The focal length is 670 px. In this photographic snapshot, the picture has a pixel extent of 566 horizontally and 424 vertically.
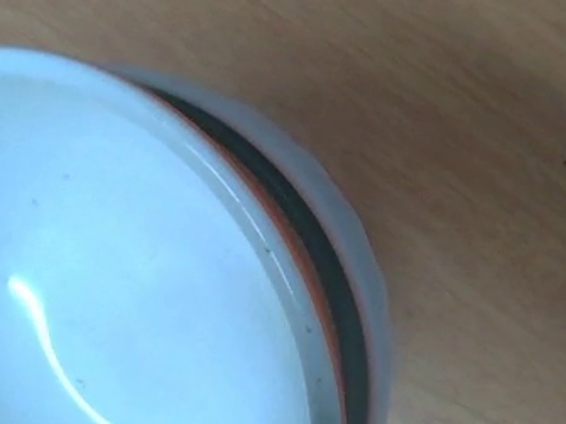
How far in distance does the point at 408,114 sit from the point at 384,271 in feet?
0.159

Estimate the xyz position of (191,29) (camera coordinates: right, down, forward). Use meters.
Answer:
(-0.029, -0.058, 0.215)

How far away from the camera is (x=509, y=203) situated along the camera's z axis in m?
0.199

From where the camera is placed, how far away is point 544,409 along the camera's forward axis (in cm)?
19.9

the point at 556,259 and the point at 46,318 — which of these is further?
the point at 556,259

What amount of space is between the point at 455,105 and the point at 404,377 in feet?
0.277

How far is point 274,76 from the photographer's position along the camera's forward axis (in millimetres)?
211

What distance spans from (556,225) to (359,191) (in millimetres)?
59

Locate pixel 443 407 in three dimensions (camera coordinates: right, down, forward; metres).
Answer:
(0.049, 0.060, 0.204)

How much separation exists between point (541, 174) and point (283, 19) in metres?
0.092

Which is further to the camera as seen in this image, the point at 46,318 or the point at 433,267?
the point at 433,267

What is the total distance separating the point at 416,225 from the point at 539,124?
4.6 cm

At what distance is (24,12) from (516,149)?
0.545 feet

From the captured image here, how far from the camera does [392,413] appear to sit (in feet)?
0.677

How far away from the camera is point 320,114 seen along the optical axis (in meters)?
0.208

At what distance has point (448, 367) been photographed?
20.3 cm

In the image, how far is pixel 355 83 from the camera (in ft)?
0.677

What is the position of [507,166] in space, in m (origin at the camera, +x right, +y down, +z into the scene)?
(0.067, -0.013, 0.199)

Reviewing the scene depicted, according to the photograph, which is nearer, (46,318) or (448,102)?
(46,318)

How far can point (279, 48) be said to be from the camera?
210 millimetres

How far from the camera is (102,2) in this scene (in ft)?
0.721
